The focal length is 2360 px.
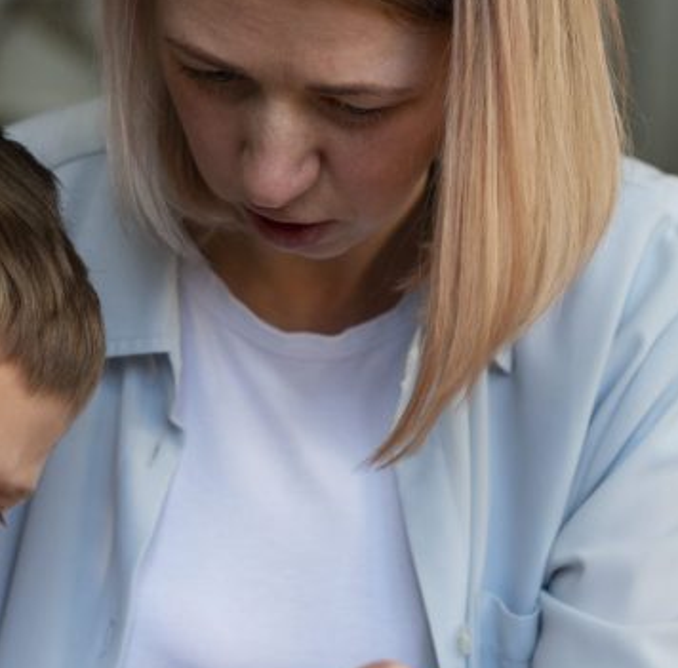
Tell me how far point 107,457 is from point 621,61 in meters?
0.40

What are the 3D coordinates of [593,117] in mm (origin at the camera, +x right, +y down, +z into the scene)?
(146, -124, 1379)

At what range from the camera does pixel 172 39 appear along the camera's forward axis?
130 cm

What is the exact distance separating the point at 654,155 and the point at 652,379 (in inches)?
113

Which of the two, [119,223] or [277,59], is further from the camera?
[119,223]

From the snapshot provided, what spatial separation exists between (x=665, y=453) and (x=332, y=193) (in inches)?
11.0

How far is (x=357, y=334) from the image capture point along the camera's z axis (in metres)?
1.49

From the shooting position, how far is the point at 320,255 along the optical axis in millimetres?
1370

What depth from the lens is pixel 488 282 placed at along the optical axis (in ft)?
4.35

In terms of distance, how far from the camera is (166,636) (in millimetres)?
1423

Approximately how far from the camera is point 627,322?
58.0 inches

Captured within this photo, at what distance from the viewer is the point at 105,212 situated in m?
1.51

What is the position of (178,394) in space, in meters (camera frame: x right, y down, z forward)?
(-0.10, 0.04, 1.47)

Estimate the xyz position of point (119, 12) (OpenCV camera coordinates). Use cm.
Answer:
(-13, -19, 141)

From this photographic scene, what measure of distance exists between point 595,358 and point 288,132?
11.2 inches

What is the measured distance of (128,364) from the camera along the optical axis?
57.8 inches

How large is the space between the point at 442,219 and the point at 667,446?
224mm

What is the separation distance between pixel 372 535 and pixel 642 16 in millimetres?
2969

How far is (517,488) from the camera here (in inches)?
57.9
